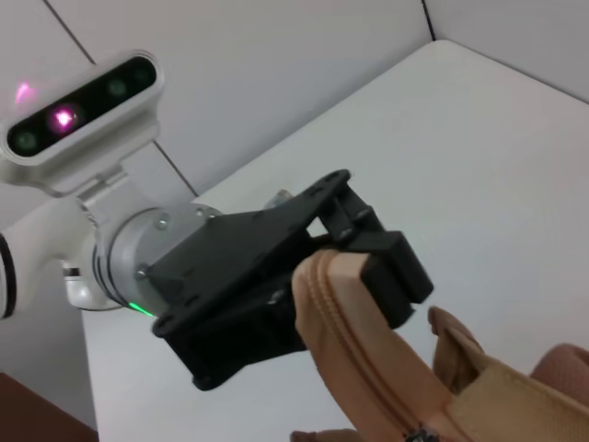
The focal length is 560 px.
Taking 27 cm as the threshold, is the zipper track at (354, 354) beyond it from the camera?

no

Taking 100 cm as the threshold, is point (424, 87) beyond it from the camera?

no

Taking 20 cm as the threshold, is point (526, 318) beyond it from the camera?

yes

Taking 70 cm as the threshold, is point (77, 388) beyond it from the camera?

yes

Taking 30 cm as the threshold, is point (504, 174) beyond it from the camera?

yes

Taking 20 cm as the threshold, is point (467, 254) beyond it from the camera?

yes

